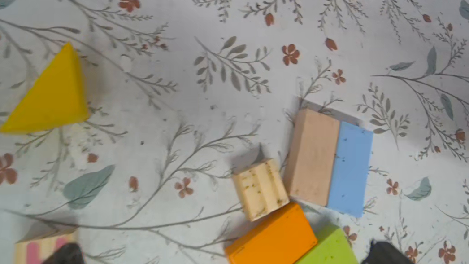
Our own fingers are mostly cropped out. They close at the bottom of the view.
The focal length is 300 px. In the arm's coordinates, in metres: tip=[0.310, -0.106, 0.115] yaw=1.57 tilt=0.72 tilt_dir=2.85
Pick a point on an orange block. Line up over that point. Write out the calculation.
Orange block: pixel (265, 252)
Going straight down, the gripper lands at: (185, 207)
Gap right in the picture ≈ 0.051 m
Gap up in the picture ≈ -0.026 m
Picture right, in the arm's axes = (cos(yaw), sin(yaw)) = (cos(1.57), sin(1.57)) = (0.001, 1.000)
Picture up, in the arm's axes = (-sin(yaw), cos(yaw)) = (-1.000, 0.001)
Move = gap right × picture right + gap up × picture up = 0.051 × (0.001, 1.000) + (-0.026) × (-1.000, 0.001) = (0.026, 0.051) m
New position = tip + move = (0.310, -0.106) + (0.026, 0.051) = (0.336, -0.055) m
Distance to move = √(0.026² + 0.051²) = 0.057 m
Lined up already (within 0.02 m)? 0.057 ≥ 0.02, so no
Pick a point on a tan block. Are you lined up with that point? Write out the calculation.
Tan block: pixel (307, 167)
Going straight down, the gripper lands at: (185, 207)
Gap right in the picture ≈ 0.084 m
Gap up in the picture ≈ 0.023 m
Picture right, in the arm's axes = (cos(yaw), sin(yaw)) = (cos(1.57), sin(1.57)) = (0.001, 1.000)
Picture up, in the arm's axes = (-sin(yaw), cos(yaw)) = (-1.000, 0.001)
Move = gap right × picture right + gap up × picture up = 0.084 × (0.001, 1.000) + 0.023 × (-1.000, 0.001) = (-0.023, 0.084) m
New position = tip + move = (0.310, -0.106) + (-0.023, 0.084) = (0.287, -0.022) m
Distance to move = √((-0.023)² + 0.084²) = 0.087 m
Lined up (within 0.02 m)? 0.087 ≥ 0.02, so no
